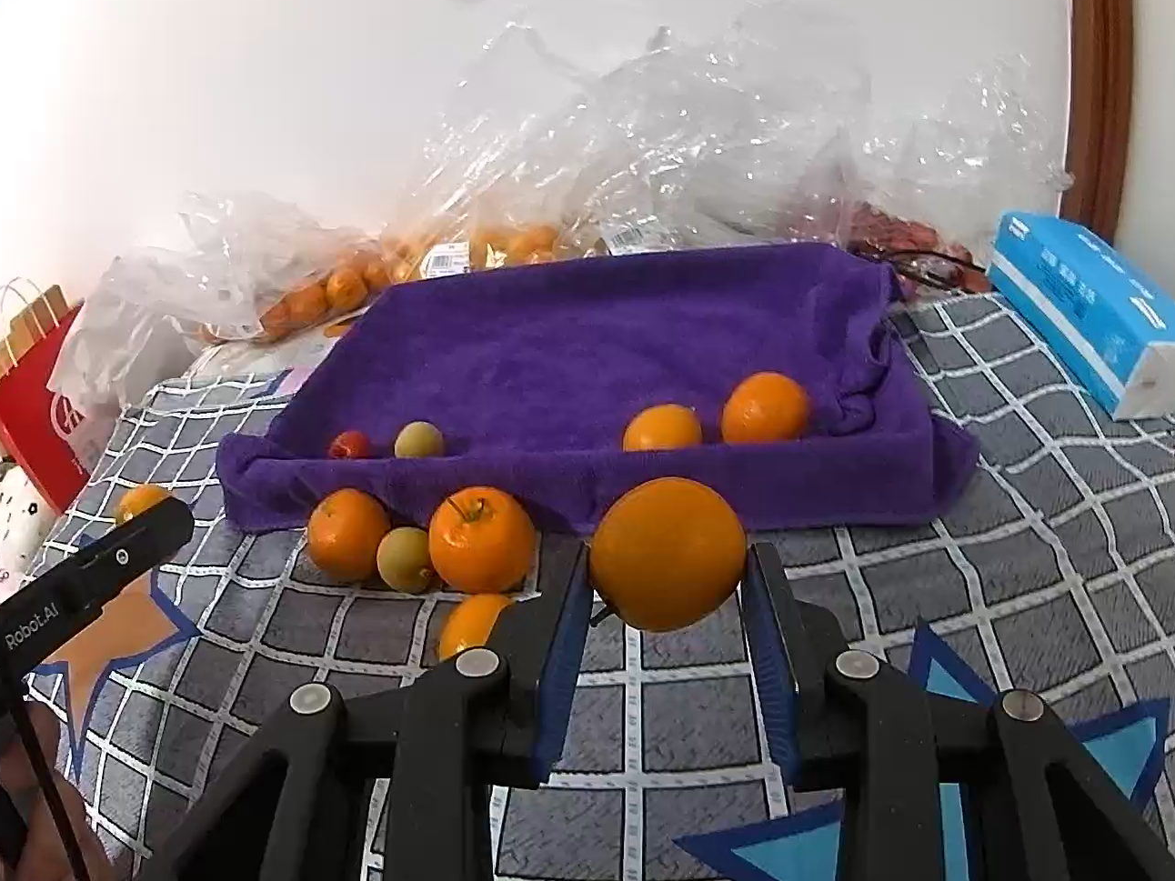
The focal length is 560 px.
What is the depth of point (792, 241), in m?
0.385
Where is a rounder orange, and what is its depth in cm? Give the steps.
Pixel: (668, 550)
Opposite edges: (606, 602), (728, 505)
Span in pixels = √((728 − 606)² + (602 − 505)²) = 156 px
Physical span ≈ 3.0 cm
Depth = focal length × physical span ÷ span in pixels = 560 × 3.0 ÷ 156 = 10.8 cm
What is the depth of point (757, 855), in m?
0.120
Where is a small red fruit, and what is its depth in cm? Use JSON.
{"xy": [350, 443], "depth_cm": 25.6}
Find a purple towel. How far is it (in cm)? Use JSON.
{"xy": [532, 365], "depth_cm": 33.0}
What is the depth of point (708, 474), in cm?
21.2
